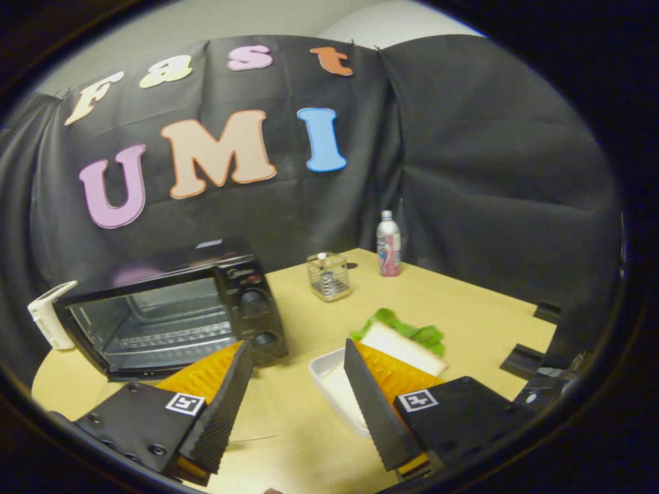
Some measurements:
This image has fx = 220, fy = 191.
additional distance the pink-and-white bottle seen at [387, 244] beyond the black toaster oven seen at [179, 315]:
7.9in
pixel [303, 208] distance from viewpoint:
30.4in
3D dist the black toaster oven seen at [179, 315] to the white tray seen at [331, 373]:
13.5in
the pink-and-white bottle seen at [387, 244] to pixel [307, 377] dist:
16.2in
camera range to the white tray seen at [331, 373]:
8.9in
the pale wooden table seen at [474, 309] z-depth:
14.1in
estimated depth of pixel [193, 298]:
16.0in
